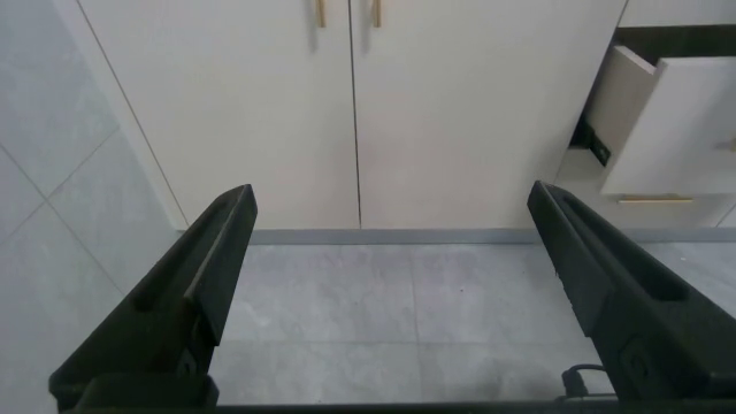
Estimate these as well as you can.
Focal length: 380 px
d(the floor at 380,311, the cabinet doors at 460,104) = 19.6 inches
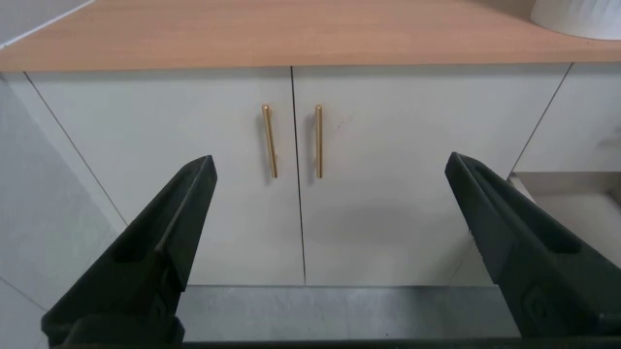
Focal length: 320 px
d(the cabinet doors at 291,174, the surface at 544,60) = 17.4 inches
